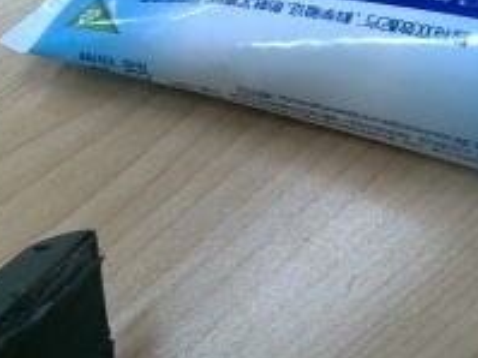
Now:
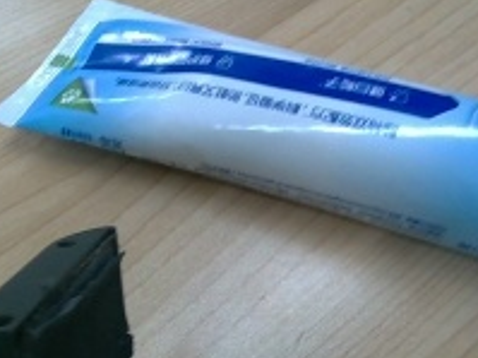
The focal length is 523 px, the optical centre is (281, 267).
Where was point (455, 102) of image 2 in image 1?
out of view
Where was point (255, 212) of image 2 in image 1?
[298, 146]
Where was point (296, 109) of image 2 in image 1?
[348, 18]
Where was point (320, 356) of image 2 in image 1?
[375, 304]
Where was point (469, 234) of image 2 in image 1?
out of view
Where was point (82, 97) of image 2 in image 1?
[103, 17]
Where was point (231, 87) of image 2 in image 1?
out of view
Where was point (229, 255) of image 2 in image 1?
[269, 193]
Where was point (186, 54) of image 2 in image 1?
out of view
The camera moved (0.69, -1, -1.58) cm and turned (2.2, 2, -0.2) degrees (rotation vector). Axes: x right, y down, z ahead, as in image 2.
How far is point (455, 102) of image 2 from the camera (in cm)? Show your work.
In image 1: out of view, so can't triangulate
Depth ≈ 12.7 cm
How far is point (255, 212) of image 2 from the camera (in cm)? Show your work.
In image 1: (298, 146)
Lens distortion: small
Corrected for the turn = (298, 146) rotated by (-2.2, -2, 0.2) degrees = (280, 167)
Parallax in y = 167 − 212 = -45 px
Pixels from centre = 167 − 267 = -100 px
Depth = (focal length × move down − pixels from centre × move ahead) ÷ parallax = (523 × (-1) − (-100) × (-1.58)) ÷ (-45) = (-523 − 158) ÷ (-45) = -681 ÷ (-45) = 15.1 cm
